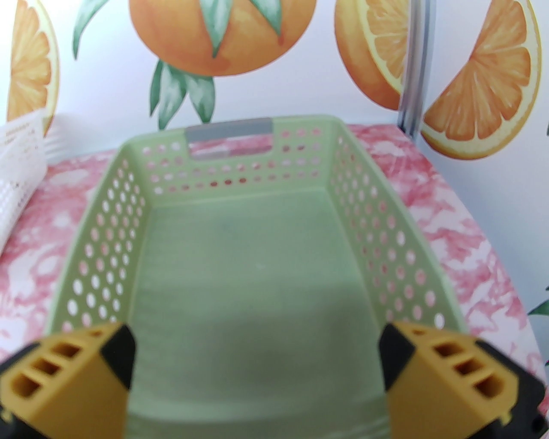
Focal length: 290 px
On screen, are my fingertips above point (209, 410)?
yes

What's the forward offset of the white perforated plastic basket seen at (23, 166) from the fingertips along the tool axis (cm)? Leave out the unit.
23

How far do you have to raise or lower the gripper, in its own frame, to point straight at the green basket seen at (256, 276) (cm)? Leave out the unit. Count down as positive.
7

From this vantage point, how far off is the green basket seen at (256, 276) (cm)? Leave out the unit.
23

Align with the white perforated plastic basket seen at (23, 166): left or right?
left

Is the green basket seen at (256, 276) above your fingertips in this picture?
yes

